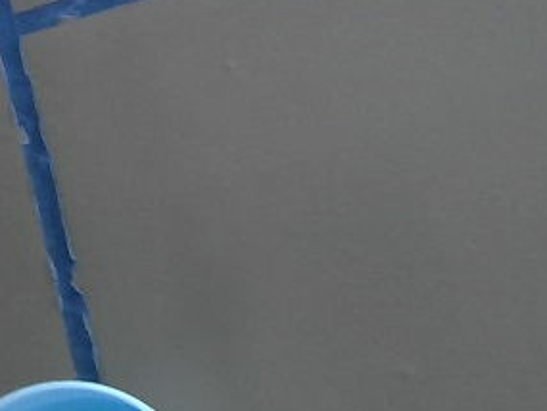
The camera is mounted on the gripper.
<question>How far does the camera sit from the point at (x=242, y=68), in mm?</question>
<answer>334</answer>
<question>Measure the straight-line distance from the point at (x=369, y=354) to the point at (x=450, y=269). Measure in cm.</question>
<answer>4.1</answer>
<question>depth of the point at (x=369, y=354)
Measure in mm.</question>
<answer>318</answer>
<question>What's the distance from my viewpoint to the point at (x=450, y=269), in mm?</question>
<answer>323</answer>
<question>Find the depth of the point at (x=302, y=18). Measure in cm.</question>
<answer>33.8</answer>
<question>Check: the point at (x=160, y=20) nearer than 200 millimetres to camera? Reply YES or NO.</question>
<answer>NO.</answer>
